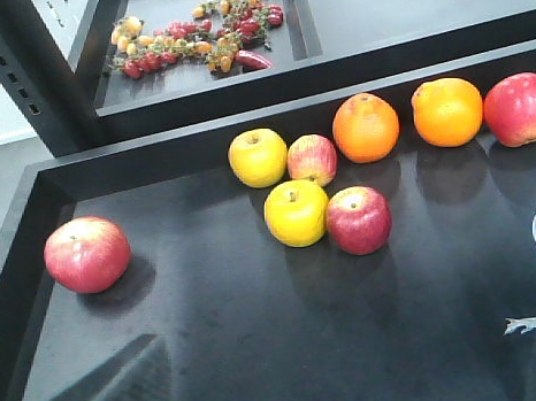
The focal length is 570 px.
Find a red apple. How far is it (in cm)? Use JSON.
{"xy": [86, 252], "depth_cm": 66.3}
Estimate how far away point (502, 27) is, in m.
0.885
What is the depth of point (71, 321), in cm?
68.6
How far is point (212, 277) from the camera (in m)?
0.697
